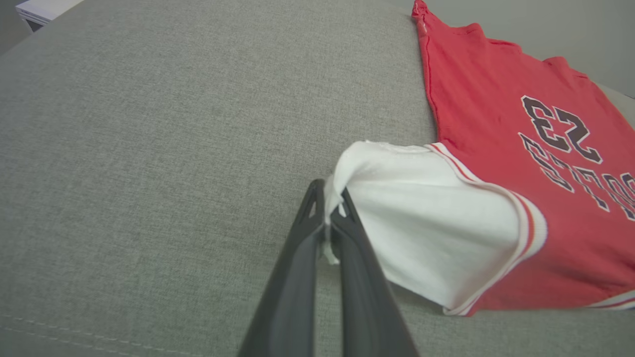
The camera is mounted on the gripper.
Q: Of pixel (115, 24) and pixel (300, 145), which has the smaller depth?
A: Pixel (300, 145)
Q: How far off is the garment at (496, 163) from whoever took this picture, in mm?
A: About 205 mm
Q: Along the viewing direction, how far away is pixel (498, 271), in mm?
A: About 131 mm
